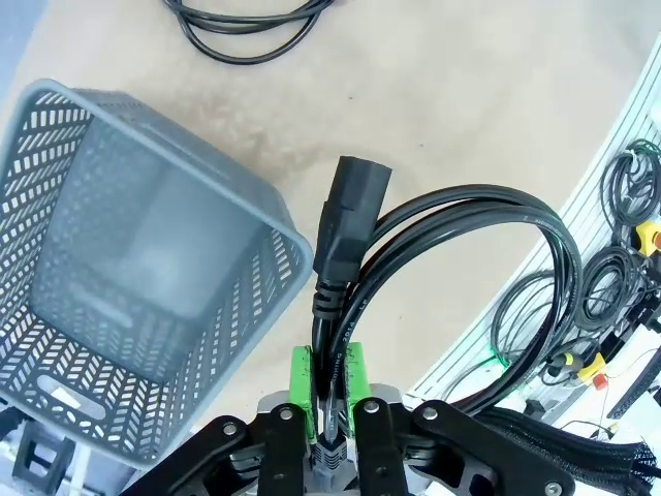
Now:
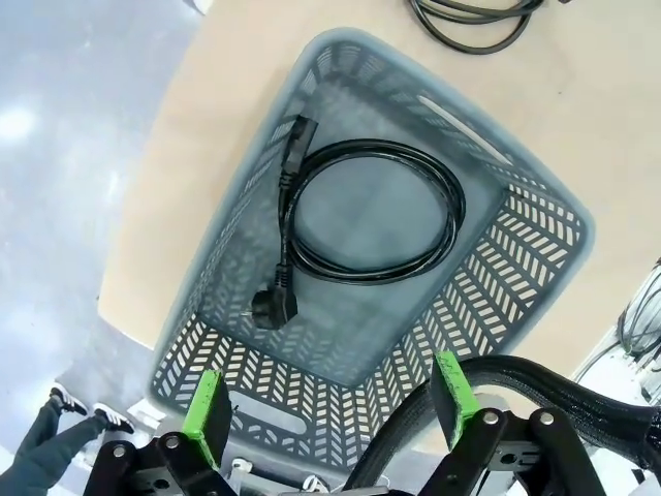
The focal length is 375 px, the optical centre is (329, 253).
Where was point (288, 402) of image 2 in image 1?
[94, 390]
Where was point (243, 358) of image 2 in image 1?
[61, 348]
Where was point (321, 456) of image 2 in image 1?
[114, 441]
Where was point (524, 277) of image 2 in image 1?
[262, 294]
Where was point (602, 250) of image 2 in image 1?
[422, 266]
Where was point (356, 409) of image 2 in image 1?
[159, 404]
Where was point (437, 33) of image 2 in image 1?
[205, 49]
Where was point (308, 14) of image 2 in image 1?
[96, 43]
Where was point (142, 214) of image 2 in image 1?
out of view
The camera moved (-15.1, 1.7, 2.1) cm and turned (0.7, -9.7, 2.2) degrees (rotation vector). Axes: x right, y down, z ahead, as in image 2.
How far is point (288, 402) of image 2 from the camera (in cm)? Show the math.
Same point in image 1: (94, 390)
Lens distortion: too large to triangulate
Depth by eye ≈ 34.5 cm
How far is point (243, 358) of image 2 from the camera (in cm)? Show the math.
Same point in image 1: (61, 348)
Lens distortion: too large to triangulate
Depth by eye ≈ 36.2 cm
